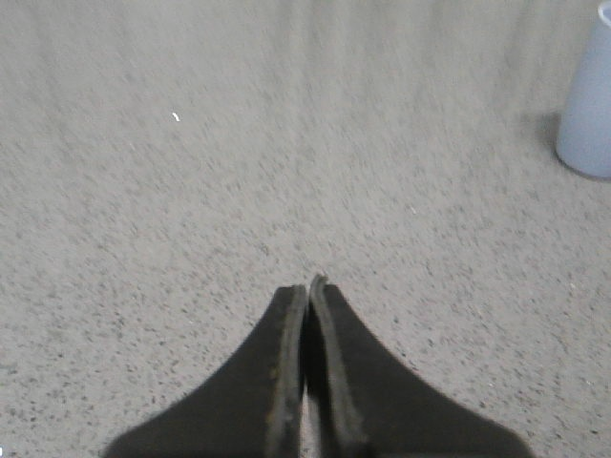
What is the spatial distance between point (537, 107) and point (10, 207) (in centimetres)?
43.7

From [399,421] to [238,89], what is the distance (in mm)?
404

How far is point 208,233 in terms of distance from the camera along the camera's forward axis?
292 millimetres

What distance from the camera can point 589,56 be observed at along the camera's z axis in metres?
0.32

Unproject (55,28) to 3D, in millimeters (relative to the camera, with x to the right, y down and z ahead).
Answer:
(-270, -194, 509)

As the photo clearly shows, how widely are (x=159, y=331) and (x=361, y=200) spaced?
15.6 centimetres

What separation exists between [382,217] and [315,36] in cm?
30.3

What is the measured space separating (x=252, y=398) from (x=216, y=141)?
1.041 feet

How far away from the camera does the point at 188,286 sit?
26.0 cm

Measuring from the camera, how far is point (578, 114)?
33.7 cm

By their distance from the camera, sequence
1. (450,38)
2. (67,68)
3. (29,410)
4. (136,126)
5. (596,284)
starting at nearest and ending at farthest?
(29,410) → (596,284) → (136,126) → (67,68) → (450,38)

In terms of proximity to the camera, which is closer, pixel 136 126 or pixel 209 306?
pixel 209 306

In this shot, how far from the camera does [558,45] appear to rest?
554 millimetres

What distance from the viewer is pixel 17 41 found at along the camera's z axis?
480mm

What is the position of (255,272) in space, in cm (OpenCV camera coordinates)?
(-2.9, 3.7, 27.0)

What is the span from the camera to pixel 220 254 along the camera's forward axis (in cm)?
28.0

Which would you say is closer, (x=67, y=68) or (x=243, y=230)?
(x=243, y=230)

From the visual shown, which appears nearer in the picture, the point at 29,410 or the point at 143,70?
the point at 29,410

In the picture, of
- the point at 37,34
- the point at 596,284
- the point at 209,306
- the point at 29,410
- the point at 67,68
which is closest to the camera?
the point at 29,410

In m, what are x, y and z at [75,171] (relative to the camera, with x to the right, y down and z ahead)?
(-0.162, -0.026, 0.331)

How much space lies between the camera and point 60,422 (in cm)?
20.2

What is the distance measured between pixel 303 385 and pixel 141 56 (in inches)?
17.64

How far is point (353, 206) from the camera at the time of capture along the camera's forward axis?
1.047 ft
